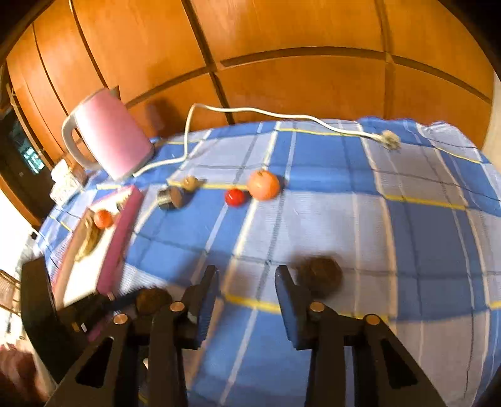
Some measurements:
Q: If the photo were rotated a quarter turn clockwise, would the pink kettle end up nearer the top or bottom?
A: top
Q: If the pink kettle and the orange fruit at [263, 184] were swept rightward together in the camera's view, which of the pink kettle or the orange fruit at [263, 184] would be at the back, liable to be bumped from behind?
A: the pink kettle
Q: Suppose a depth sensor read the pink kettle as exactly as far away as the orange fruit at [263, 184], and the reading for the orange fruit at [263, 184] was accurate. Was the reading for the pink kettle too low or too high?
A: too low
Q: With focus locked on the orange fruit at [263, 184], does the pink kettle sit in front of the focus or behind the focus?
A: behind the focus
